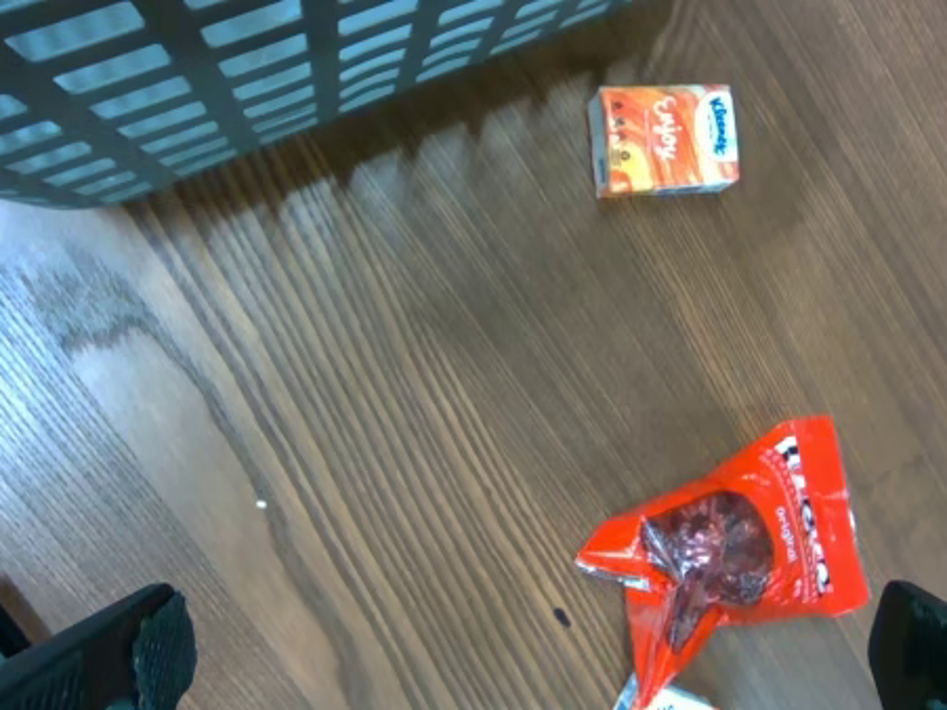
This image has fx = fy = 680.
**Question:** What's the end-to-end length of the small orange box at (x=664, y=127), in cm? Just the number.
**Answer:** 7.6

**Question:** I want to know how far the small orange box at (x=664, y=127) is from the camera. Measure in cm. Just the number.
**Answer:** 34.6

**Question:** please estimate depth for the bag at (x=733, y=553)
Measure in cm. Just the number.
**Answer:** 34.0

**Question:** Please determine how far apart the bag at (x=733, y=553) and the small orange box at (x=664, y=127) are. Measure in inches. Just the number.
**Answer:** 8.6

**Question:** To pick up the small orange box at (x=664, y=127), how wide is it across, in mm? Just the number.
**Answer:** 52

